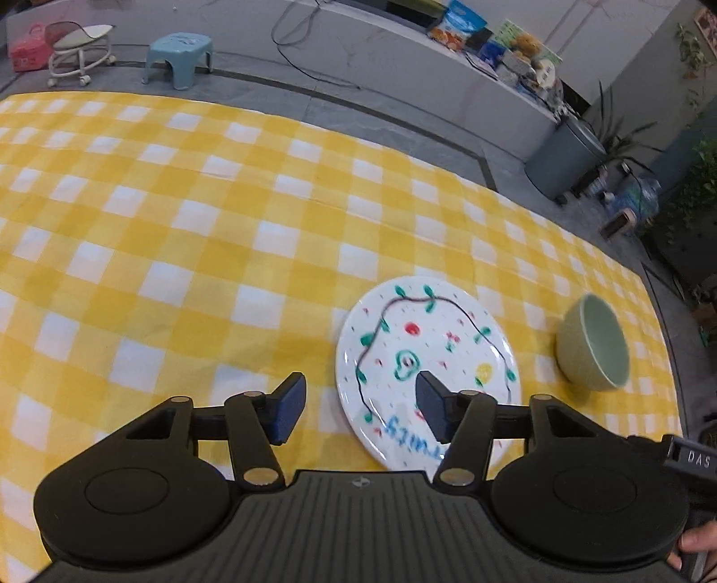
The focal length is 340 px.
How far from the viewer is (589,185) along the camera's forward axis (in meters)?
1.62

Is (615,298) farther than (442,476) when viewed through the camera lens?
Yes

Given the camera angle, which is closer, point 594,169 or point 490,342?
point 490,342

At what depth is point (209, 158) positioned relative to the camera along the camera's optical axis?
0.24m

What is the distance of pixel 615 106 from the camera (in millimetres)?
1206

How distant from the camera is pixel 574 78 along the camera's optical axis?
1200 mm

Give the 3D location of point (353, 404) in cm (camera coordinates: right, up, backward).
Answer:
(-0.4, -5.9, -18.4)

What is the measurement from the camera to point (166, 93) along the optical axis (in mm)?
835

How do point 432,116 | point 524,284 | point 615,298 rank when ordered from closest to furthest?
point 524,284
point 615,298
point 432,116

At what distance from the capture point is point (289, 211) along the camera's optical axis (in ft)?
0.81

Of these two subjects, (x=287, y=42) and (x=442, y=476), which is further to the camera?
(x=287, y=42)

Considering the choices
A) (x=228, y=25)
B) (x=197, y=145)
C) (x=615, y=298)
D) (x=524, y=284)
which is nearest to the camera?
(x=197, y=145)

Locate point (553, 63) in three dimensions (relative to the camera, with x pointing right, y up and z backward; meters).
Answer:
(0.963, 1.174, -1.146)

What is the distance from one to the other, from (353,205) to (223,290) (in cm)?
13.3

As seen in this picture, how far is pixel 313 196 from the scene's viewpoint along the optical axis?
0.26 meters

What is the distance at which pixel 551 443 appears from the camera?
0.199ft

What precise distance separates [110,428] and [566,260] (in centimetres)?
48.7

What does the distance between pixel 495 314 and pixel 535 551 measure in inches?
10.17

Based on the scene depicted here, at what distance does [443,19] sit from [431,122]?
53.9 cm

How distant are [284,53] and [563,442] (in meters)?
1.52

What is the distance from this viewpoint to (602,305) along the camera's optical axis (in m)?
0.27

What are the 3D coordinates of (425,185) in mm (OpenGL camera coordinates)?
(68, 117, -327)

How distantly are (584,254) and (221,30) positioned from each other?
1479 mm
